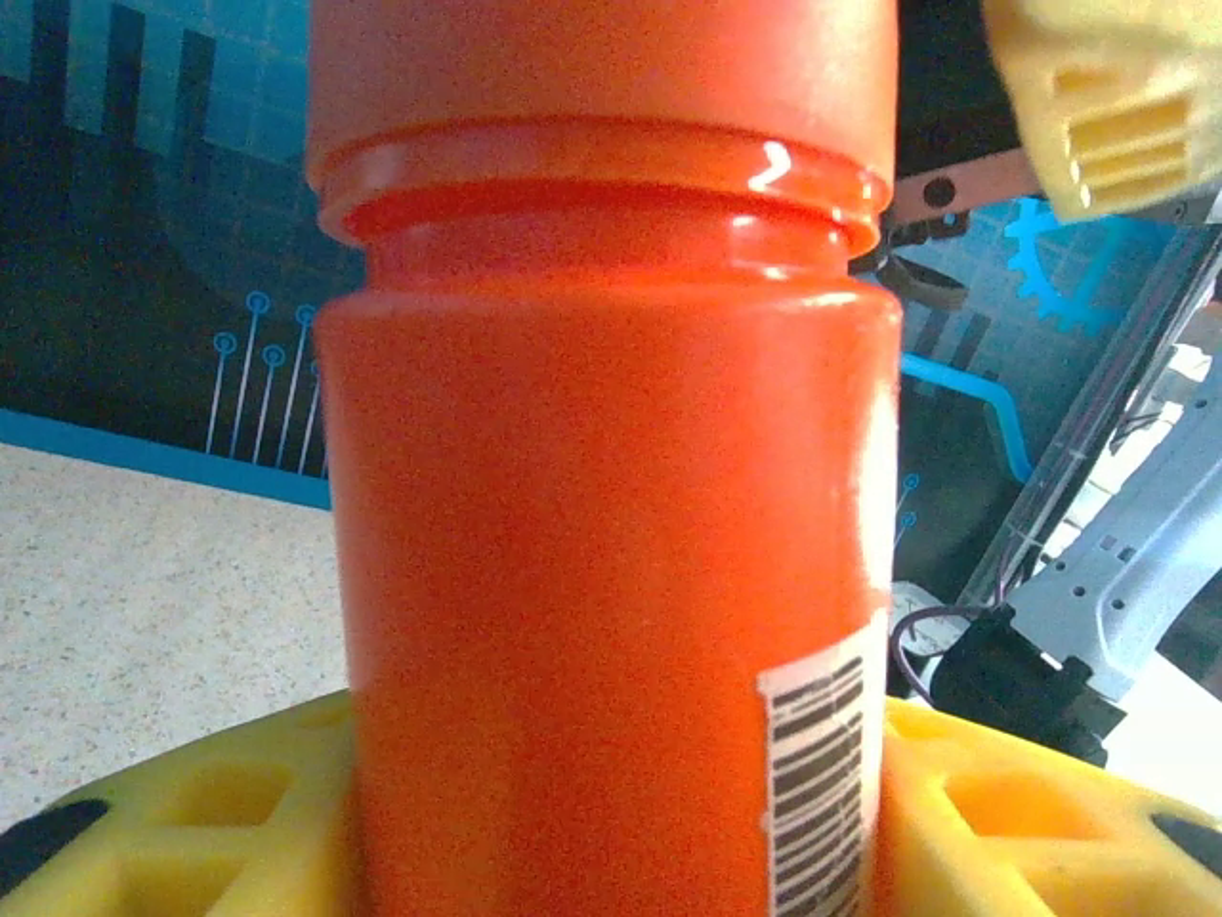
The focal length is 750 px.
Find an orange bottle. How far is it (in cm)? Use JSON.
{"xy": [608, 371], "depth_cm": 4.9}
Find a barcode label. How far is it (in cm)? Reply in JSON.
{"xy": [825, 698], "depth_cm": 5.7}
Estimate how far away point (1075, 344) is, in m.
0.702
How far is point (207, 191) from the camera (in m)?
0.533
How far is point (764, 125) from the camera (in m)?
0.050
